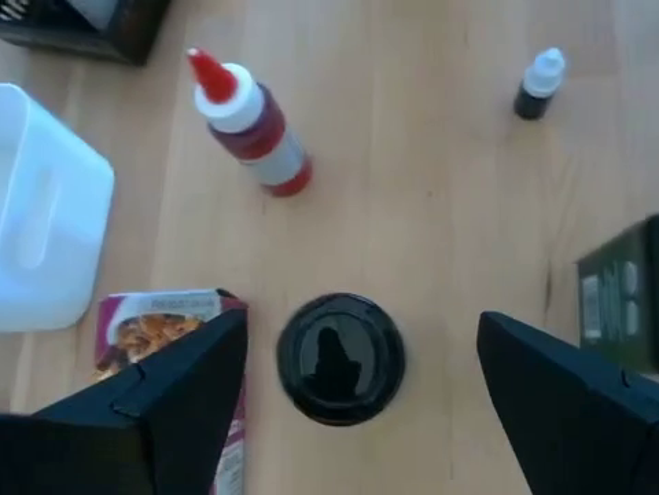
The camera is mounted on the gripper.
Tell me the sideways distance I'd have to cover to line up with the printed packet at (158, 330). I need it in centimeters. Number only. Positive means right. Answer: -9.6
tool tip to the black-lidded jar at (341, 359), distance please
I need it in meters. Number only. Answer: 0.042
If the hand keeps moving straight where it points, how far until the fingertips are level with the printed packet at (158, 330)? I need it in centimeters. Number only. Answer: 11.1
